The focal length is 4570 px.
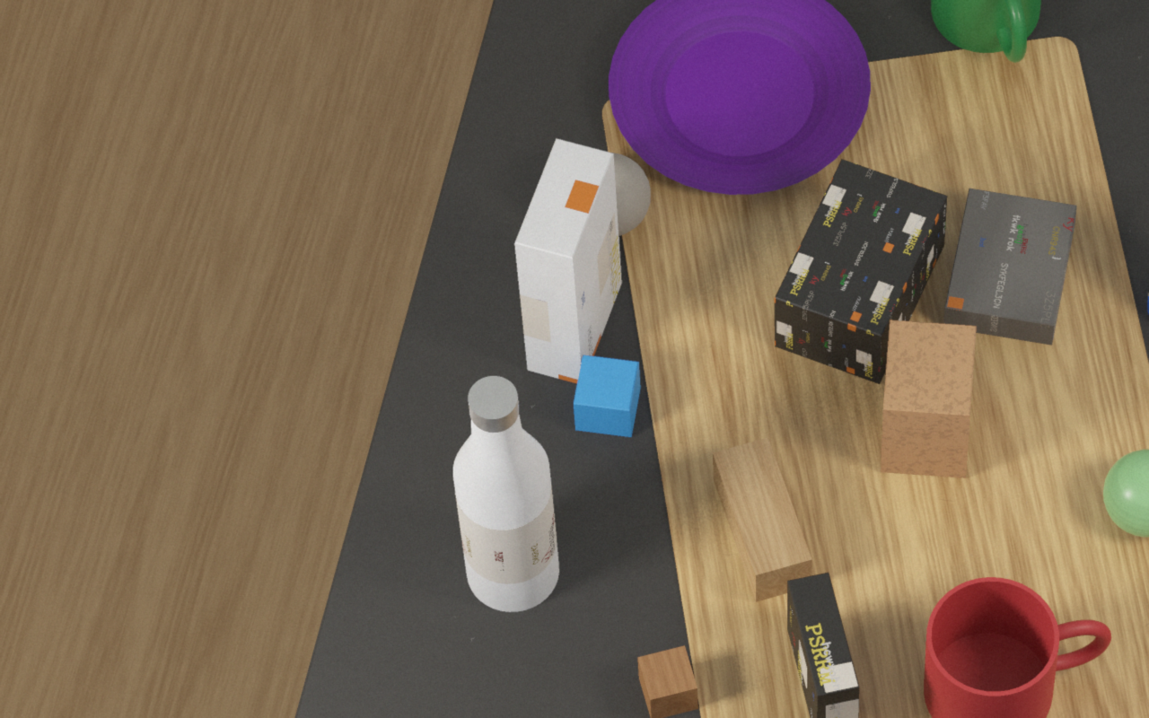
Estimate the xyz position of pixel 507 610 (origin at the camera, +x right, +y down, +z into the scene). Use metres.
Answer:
(-0.043, 0.162, 2.947)

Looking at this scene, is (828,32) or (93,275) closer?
(828,32)

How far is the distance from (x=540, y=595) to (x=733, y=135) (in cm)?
37.2

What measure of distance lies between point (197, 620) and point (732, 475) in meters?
1.082

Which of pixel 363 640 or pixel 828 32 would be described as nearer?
pixel 363 640

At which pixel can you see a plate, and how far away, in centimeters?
(739, 91), 313.0 centimeters

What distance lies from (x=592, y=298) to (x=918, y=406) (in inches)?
9.05

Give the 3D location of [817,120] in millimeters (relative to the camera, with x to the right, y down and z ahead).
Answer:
(165, -162, 3112)

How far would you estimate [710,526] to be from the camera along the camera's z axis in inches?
116.96

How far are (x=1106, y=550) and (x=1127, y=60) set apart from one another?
37.9 cm

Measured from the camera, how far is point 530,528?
9.373ft

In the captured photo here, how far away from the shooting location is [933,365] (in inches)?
115.12

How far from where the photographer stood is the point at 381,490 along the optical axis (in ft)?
9.829

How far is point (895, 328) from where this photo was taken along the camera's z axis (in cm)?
293.8

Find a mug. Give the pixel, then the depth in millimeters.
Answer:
[999,651], 2914 millimeters

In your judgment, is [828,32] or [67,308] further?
[67,308]

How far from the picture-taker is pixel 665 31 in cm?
314.8

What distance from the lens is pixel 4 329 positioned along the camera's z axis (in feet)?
13.382

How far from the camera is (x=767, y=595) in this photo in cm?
293.9
